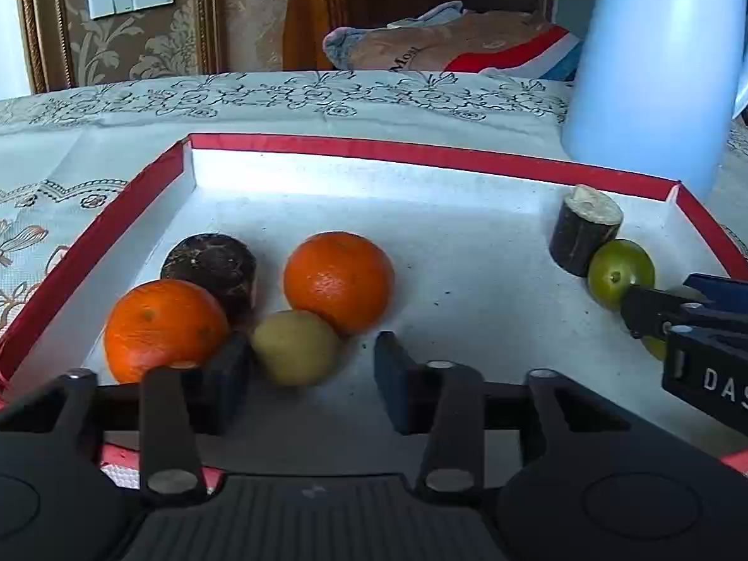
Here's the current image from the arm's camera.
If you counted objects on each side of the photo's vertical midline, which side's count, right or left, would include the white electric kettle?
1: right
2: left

1: right

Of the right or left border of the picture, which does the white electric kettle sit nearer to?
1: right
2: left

1: right

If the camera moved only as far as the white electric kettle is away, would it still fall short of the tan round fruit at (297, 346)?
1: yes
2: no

2: no

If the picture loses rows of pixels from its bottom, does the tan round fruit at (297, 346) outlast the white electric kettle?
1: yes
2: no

2: no

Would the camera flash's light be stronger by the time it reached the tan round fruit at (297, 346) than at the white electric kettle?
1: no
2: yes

2: yes

